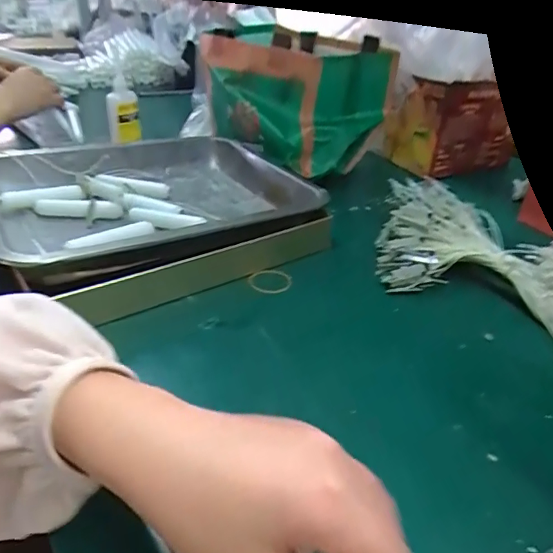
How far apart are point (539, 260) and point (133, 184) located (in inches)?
18.11

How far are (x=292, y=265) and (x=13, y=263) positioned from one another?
27.8 centimetres

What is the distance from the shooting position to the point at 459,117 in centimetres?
72.8

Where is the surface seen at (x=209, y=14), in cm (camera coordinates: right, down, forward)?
(-15.9, -62.6, 116.9)

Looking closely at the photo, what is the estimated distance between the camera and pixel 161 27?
53.53 inches

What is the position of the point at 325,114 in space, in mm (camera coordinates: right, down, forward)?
(70, -234, 707)

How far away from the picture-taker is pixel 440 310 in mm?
489

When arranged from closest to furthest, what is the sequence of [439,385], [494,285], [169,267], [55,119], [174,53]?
1. [439,385]
2. [169,267]
3. [494,285]
4. [55,119]
5. [174,53]

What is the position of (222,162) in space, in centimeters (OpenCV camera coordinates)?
(-7.8, -16.3, 70.1)

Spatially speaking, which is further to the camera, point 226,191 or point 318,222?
point 226,191

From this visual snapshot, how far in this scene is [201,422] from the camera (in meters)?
0.22

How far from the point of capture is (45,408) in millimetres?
221

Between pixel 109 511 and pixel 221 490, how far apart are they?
4.39 inches

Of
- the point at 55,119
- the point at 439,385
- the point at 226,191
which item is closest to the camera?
the point at 439,385

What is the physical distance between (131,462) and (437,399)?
0.27m

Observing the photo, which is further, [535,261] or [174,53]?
[174,53]

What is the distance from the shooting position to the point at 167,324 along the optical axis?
44.9cm

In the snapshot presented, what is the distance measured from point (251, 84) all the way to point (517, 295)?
17.75 inches

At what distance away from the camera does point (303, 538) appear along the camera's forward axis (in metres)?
0.19

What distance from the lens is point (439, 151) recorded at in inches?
29.65

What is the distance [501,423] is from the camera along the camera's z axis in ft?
1.23

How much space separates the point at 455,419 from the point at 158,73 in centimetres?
125.1

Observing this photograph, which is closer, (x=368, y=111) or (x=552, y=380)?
(x=552, y=380)
